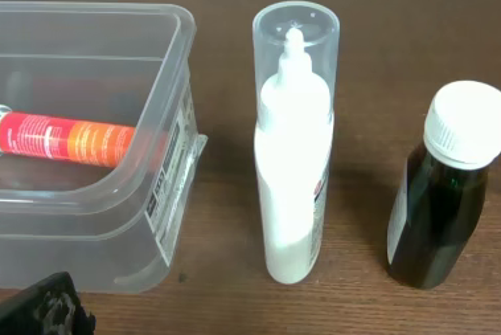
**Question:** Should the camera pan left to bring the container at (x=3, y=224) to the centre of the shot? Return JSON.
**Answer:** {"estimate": "yes"}

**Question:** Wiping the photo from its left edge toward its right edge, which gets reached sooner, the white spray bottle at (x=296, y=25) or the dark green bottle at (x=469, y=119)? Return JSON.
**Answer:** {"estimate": "the white spray bottle"}

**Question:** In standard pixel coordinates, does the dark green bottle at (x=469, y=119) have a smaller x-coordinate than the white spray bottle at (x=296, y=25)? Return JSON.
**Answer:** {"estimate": "no"}

